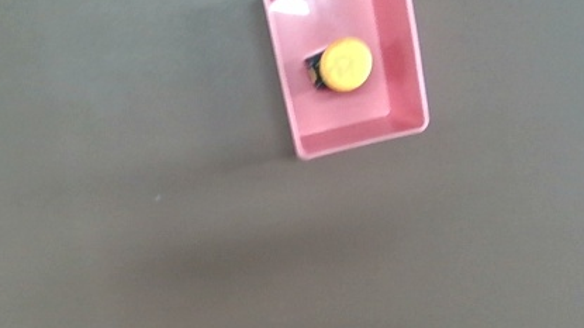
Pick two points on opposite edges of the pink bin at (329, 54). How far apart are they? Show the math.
Real size ≈ 12.3 cm
Endpoints: (277, 66), (416, 37)
Size in pixels = √((416 − 277)² + (66 − 37)²) = 142 px
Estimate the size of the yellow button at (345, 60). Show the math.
Real size ≈ 3.9 cm
Endpoints: (345, 38), (345, 90)
Size in pixels = 90 − 38 = 52 px
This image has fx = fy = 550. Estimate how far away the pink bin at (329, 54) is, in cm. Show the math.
Distance = focal length × real size ÷ size in pixels = 550 × 12.3 ÷ 142 = 47.6 cm
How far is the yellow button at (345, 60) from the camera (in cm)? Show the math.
Distance = focal length × real size ÷ size in pixels = 550 × 3.9 ÷ 52 = 41.2 cm
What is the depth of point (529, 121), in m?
0.51
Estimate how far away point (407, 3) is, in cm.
41.8
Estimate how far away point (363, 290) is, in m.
0.55
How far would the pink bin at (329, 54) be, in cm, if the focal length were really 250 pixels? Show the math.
Distance = focal length × real size ÷ size in pixels = 250 × 12.3 ÷ 142 = 21.7 cm
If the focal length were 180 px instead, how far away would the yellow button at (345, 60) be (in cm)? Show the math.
Distance = focal length × real size ÷ size in pixels = 180 × 3.9 ÷ 52 = 13.5 cm
